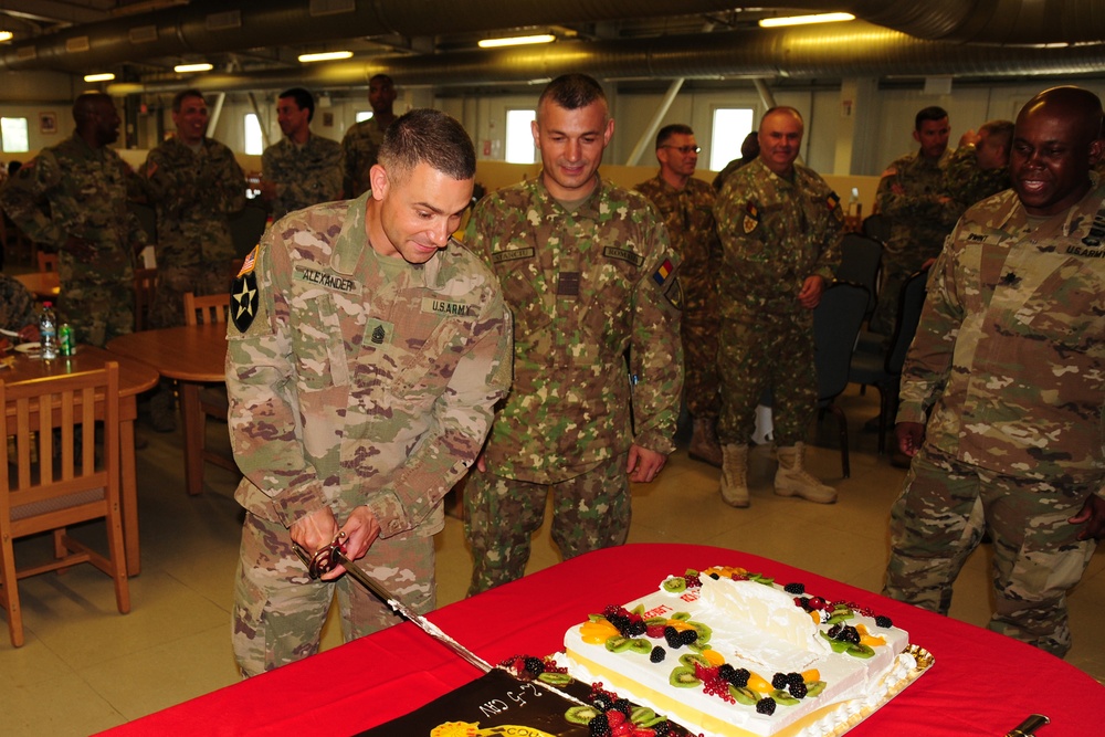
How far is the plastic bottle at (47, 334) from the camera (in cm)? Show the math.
Opposite edges: (46, 301), (48, 360)
True span ≈ 24.0 cm
Span in the image = √((48 - 46)² + (360 - 301)²) = 59 px
Focal length ≈ 910 px
Distance from the camera = focal length × true span / span in the image = 910 × 24.0 / 59 = 370.2 cm
